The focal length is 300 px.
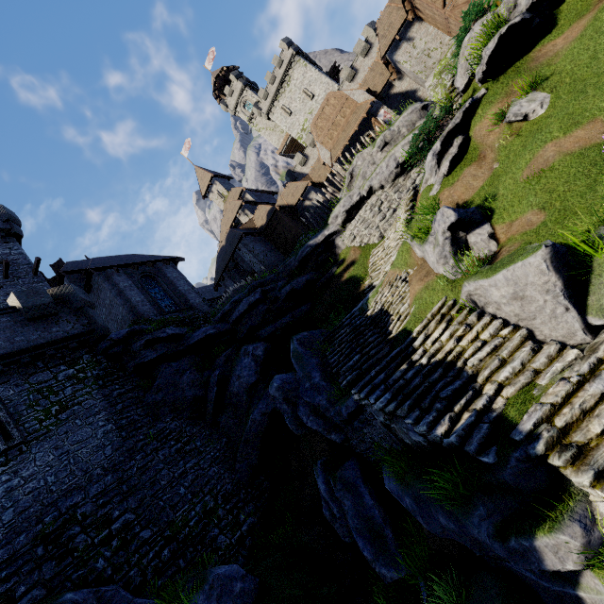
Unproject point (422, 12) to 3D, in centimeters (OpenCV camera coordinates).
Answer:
(863, -2076, 2167)

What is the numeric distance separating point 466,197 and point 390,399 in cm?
757

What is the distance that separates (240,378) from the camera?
16594 mm

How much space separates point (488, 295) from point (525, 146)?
16.6 ft

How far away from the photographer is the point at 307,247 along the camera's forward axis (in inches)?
834

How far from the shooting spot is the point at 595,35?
8.28 meters

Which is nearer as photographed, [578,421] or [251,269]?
[578,421]

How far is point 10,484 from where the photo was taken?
1145 centimetres

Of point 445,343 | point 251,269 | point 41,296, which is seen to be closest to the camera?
point 445,343

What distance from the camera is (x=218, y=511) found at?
44.2 feet

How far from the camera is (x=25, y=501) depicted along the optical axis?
37.2 feet

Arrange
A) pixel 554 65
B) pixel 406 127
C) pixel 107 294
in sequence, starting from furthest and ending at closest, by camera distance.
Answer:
pixel 107 294 > pixel 406 127 > pixel 554 65

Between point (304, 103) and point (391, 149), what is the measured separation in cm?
3902

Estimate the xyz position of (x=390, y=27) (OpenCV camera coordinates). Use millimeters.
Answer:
(6990, -21717, 23922)

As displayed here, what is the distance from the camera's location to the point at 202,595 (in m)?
8.97

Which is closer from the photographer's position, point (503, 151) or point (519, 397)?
point (519, 397)

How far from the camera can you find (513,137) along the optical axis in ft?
31.5

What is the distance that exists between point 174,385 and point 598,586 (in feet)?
55.4

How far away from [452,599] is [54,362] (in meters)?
18.1

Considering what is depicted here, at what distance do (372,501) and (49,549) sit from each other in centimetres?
1133

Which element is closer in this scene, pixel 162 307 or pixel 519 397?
pixel 519 397

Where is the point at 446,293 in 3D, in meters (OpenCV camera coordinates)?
(4.35, -0.24, 9.07)

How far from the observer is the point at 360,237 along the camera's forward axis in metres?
20.0
